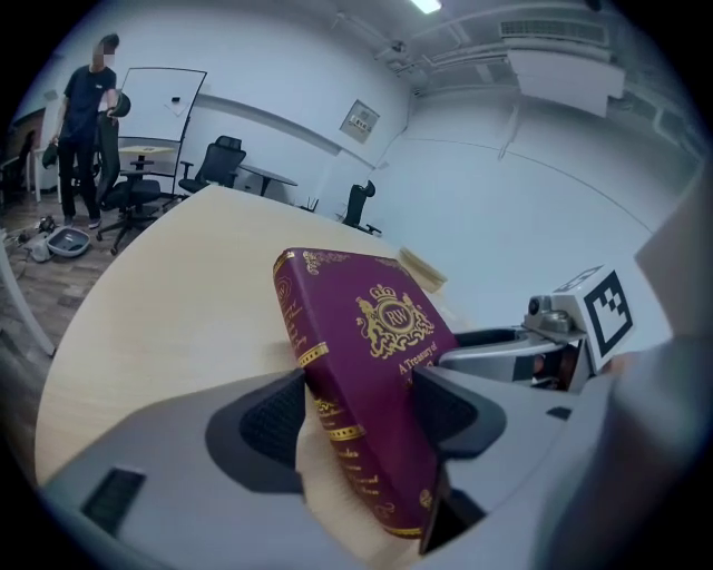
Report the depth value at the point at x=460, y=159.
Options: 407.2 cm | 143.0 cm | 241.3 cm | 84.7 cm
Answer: 143.0 cm
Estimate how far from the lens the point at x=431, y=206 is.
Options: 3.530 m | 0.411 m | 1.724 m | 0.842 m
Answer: 1.724 m
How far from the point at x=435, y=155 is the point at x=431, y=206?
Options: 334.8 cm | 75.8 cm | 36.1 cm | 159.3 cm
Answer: 75.8 cm
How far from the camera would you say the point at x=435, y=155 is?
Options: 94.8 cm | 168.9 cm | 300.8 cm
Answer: 168.9 cm
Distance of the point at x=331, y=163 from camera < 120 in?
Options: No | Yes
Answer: Yes
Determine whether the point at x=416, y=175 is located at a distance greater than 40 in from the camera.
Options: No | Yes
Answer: Yes
